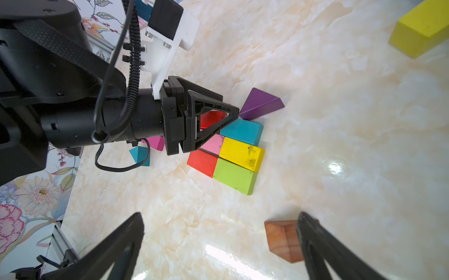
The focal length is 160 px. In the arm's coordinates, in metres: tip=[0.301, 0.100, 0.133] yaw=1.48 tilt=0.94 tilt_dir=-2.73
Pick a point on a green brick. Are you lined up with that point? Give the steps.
Green brick: at (231, 174)
Going straight down, the gripper lands at: (275, 207)
Offset right in the picture: about -0.053 m
Offset up in the picture: about 0.038 m
Picture right, in the arm's axes = (cos(yaw), sin(yaw)) = (cos(1.48), sin(1.48)) = (0.091, 0.996)
Picture up, in the arm's axes = (-sin(yaw), cos(yaw)) = (-0.996, 0.091)
Move = offset right * picture right + offset up * picture up = -0.053 * (0.091, 0.996) + 0.038 * (-0.996, 0.091) = (-0.043, -0.049) m
New position = tip + move = (0.301, 0.100) + (-0.043, -0.049) = (0.258, 0.051) m
Distance to move = sqrt((-0.043)^2 + (-0.049)^2) = 0.065 m
Lined up (within 0.02 m)? 0.065 >= 0.02, so no
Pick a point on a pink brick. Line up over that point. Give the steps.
Pink brick: at (212, 146)
Going straight down, the gripper lands at: (275, 207)
Offset right in the picture: about -0.086 m
Offset up in the picture: about 0.081 m
Picture right, in the arm's axes = (cos(yaw), sin(yaw)) = (cos(1.48), sin(1.48)) = (0.091, 0.996)
Picture up, in the arm's axes = (-sin(yaw), cos(yaw)) = (-0.996, 0.091)
Move = offset right * picture right + offset up * picture up = -0.086 * (0.091, 0.996) + 0.081 * (-0.996, 0.091) = (-0.089, -0.078) m
New position = tip + move = (0.301, 0.100) + (-0.089, -0.078) = (0.212, 0.022) m
Distance to move = sqrt((-0.089)^2 + (-0.078)^2) = 0.118 m
Lined up before moving (within 0.02 m)? 0.118 >= 0.02, so no
